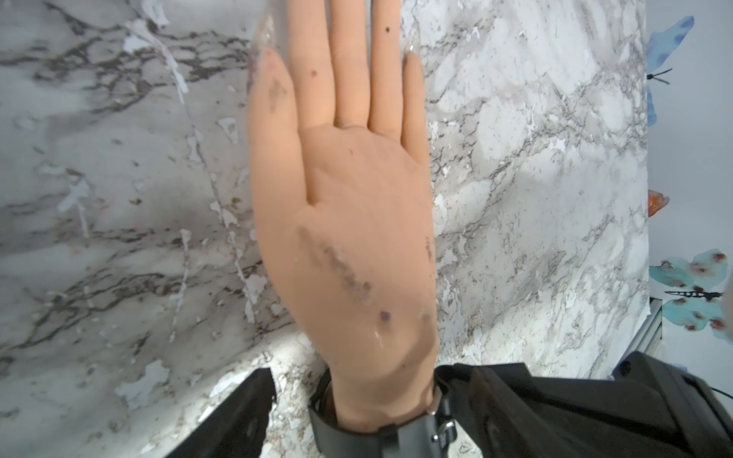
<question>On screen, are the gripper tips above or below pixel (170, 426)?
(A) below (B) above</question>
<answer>B</answer>
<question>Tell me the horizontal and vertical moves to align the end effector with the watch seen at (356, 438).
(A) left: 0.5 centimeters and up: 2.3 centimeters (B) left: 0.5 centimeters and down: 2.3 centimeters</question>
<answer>B</answer>
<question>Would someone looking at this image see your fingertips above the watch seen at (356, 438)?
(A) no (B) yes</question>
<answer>B</answer>
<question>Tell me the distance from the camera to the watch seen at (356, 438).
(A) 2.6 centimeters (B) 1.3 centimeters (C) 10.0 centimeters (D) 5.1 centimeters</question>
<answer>C</answer>
